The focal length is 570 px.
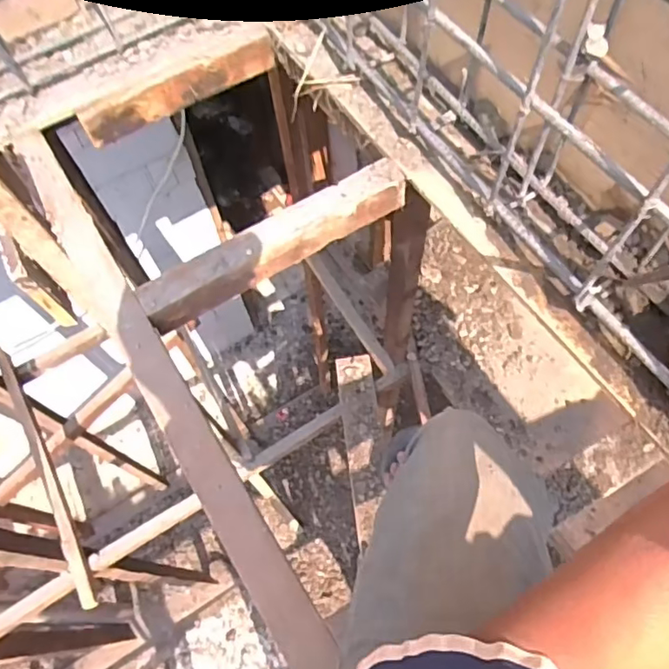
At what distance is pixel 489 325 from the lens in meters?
1.855

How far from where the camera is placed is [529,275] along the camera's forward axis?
711mm

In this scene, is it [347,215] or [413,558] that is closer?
[413,558]

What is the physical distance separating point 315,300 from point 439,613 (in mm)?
2163

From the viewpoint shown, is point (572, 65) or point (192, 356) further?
point (192, 356)

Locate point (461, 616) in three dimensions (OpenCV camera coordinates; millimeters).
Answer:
(107, 236, 477)

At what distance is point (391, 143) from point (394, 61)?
0.521 feet

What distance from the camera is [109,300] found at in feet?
2.465

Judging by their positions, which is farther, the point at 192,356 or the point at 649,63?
the point at 192,356

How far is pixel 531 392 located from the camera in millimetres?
1759

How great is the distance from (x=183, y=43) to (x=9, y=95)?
27.3 cm

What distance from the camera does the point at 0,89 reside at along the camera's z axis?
853 mm

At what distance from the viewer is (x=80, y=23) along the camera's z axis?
88.2cm

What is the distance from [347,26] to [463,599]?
819 mm

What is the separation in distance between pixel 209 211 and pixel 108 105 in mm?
1793

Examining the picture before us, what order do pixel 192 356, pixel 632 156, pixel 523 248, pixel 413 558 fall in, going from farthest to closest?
pixel 192 356 → pixel 523 248 → pixel 632 156 → pixel 413 558

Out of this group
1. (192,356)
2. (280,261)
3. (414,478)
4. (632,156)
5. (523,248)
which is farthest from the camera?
(192,356)

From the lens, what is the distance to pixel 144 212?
7.928 ft

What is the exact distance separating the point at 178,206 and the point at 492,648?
246.3 cm

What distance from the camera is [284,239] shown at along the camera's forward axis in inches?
30.23

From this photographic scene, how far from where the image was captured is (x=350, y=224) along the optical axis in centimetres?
81.1

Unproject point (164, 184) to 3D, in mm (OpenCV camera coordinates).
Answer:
(-701, -619, 2351)

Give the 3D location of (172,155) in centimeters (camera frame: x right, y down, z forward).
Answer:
(-64.5, -71.4, 226.4)
